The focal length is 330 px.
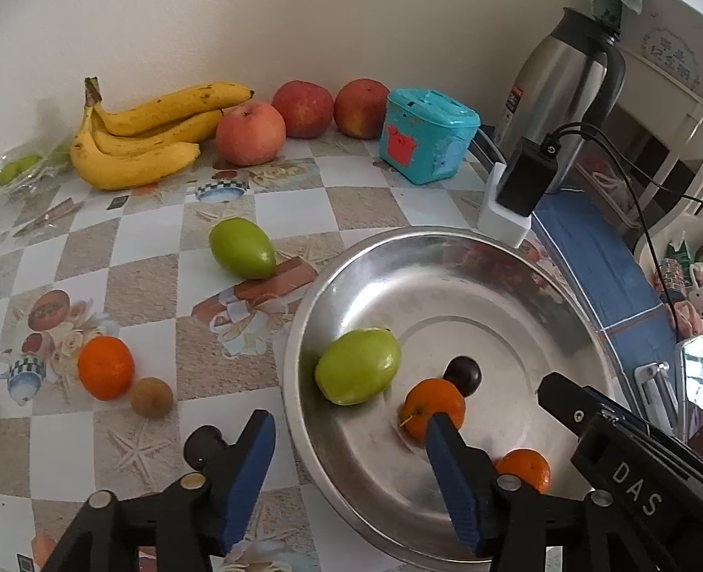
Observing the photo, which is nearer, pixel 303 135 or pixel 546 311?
pixel 546 311

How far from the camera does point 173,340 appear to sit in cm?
20.2

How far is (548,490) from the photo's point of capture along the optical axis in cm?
16.4

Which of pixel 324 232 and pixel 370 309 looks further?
pixel 324 232

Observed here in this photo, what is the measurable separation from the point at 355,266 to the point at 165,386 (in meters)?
0.144

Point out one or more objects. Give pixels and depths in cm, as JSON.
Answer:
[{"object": "dark plum", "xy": [464, 375], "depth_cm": 19.1}, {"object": "mandarin", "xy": [105, 367], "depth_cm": 15.4}, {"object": "steel bowl", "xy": [449, 232], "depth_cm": 25.2}, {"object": "green fruit", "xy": [358, 367], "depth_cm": 17.4}, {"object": "teal box", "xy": [425, 135], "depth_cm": 29.6}]

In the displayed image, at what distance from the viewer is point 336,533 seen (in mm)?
145

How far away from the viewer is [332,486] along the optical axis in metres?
0.135

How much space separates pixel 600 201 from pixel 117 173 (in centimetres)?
68.8

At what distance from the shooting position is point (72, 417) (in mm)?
154

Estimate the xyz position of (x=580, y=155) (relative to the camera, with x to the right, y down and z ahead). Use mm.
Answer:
(440, -269, 500)

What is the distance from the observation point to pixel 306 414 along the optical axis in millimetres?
159

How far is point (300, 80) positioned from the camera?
0.354 meters

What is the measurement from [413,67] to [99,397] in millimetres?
531

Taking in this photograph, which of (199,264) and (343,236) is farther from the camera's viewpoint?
(343,236)

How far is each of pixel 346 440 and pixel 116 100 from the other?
491mm

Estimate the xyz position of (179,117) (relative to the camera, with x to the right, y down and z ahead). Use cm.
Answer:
(-19.5, -20.2, 31.4)

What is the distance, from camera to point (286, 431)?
179 millimetres
